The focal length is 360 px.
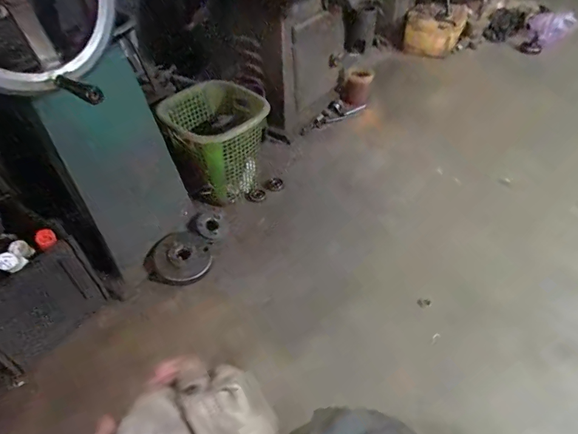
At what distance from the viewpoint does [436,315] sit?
85.6cm

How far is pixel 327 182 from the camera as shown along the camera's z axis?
115.3cm

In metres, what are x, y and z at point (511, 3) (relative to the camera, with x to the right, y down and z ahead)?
(1.354, -1.298, 2.227)

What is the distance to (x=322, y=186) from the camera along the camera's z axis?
1150mm

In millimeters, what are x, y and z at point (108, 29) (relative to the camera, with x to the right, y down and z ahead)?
(-311, -323, 640)

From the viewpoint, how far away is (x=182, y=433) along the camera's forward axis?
27.0 centimetres

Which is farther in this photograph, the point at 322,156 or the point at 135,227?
the point at 322,156

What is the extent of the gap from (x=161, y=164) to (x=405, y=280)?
26.22 inches

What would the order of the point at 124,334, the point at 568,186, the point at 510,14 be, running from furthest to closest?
the point at 510,14
the point at 568,186
the point at 124,334

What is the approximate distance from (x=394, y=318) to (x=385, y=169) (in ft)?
1.748

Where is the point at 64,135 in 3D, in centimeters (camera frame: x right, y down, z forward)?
(-43.5, -15.7, 71.5)

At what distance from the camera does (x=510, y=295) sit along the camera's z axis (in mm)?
935

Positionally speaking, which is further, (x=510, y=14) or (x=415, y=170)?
(x=510, y=14)

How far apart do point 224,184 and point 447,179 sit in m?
0.727

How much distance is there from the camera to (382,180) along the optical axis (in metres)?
1.174

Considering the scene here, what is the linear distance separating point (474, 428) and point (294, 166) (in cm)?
80.5

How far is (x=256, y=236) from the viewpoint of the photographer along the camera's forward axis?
0.998m

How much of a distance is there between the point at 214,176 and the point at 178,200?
0.414 ft

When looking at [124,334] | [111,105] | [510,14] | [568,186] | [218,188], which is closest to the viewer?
[111,105]

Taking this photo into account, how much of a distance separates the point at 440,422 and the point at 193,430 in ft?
2.001

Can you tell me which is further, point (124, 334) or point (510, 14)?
point (510, 14)

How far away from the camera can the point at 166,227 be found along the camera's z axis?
39.20 inches

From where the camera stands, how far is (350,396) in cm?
74.4
